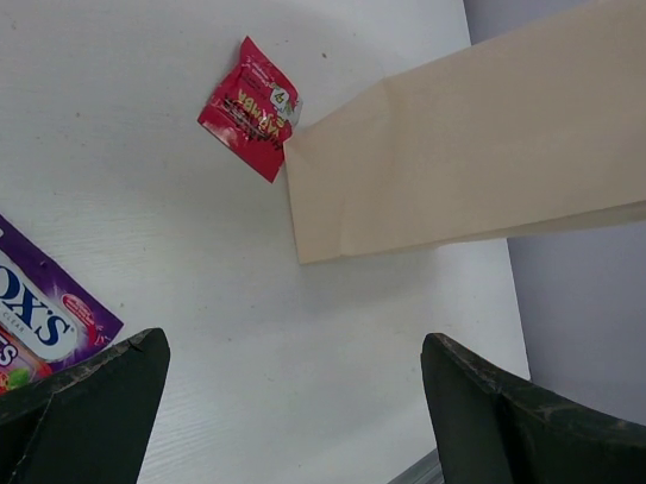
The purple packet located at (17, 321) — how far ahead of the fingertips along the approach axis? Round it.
Around 0.07 meters to go.

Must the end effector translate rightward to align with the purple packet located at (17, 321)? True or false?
false

